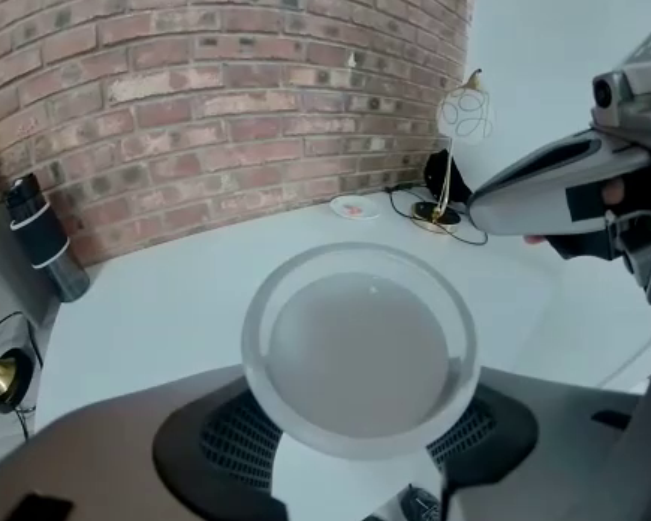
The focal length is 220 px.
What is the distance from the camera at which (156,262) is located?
1.423ft

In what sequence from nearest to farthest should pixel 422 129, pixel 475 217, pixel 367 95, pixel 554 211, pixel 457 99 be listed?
1. pixel 554 211
2. pixel 475 217
3. pixel 457 99
4. pixel 367 95
5. pixel 422 129

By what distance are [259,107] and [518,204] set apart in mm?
519

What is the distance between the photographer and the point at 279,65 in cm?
39.0

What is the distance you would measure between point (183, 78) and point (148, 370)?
1.641 ft

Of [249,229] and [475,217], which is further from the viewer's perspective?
[249,229]

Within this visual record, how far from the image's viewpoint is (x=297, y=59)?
397 mm

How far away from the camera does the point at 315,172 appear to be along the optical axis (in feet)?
1.950

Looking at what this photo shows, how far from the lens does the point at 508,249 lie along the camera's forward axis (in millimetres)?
503

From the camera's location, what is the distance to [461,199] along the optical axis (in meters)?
0.633

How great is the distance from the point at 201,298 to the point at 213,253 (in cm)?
12.7

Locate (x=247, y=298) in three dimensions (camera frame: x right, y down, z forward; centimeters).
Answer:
(-13.1, 6.4, 37.2)

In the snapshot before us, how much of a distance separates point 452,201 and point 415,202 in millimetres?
158

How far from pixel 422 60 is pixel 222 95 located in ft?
1.980

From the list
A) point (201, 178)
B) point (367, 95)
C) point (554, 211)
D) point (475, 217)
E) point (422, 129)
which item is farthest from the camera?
point (422, 129)

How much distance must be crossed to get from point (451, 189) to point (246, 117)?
0.629 meters

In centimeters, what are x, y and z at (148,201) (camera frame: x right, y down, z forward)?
(-38.7, -12.4, 42.3)

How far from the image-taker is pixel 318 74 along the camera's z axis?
437 mm

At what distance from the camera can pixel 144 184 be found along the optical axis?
40.0 centimetres

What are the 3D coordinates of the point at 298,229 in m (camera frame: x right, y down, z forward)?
(-0.066, -0.074, 0.544)

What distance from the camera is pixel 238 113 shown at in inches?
16.40

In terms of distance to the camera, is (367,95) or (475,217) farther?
(367,95)
